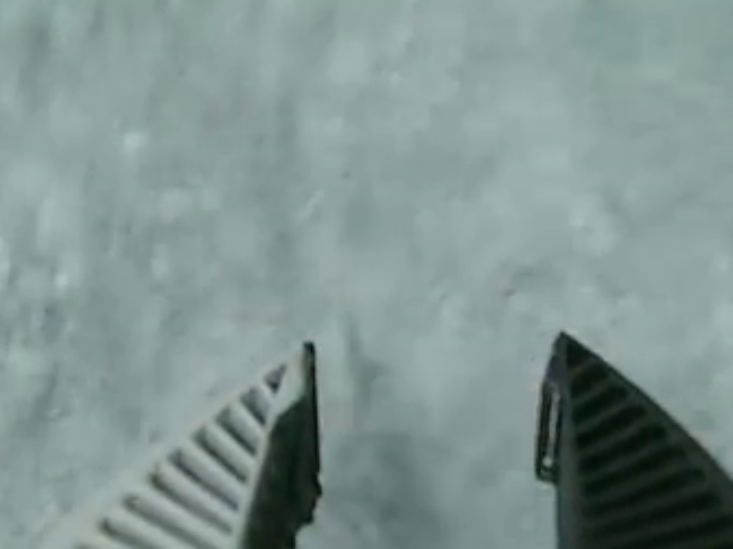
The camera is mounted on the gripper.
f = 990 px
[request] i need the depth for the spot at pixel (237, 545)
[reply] about 0.10 m
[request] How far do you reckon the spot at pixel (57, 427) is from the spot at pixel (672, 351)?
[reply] about 0.10 m
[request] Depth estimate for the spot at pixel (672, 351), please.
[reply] about 0.16 m
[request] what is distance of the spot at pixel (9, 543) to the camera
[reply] about 0.15 m
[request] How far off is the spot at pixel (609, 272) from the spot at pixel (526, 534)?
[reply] about 0.04 m
